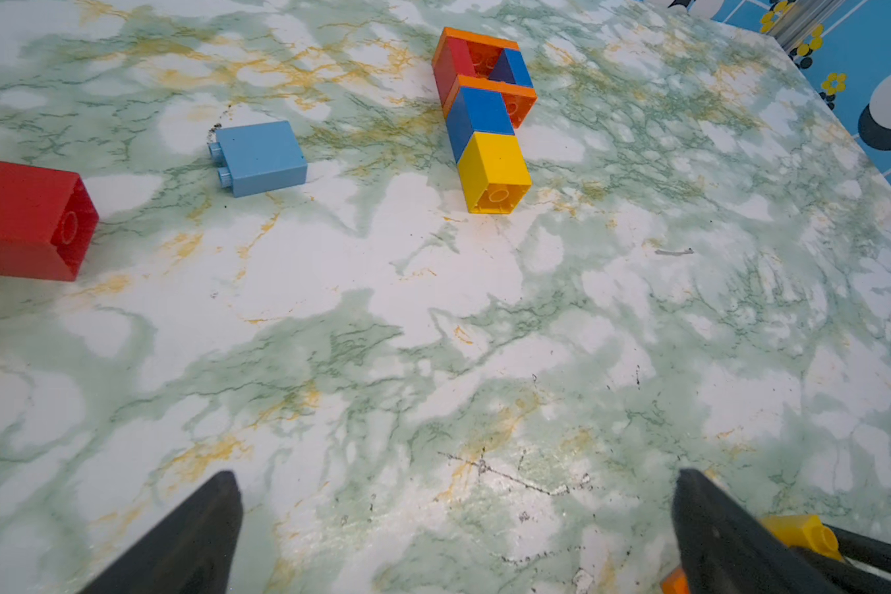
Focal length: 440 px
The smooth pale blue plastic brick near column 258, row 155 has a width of 4.3 cm.
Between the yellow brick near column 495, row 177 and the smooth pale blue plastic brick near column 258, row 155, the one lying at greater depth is the yellow brick.
